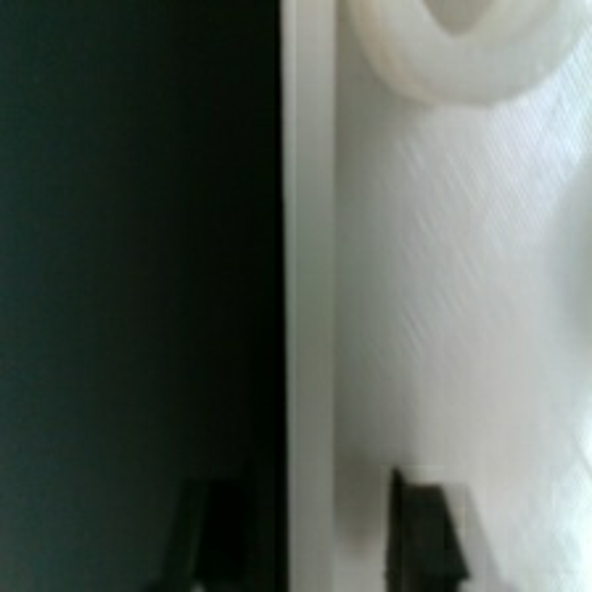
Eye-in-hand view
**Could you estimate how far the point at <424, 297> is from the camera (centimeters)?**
10.7

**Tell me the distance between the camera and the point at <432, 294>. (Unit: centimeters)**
10.7

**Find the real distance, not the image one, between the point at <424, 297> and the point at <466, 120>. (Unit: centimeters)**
2.6

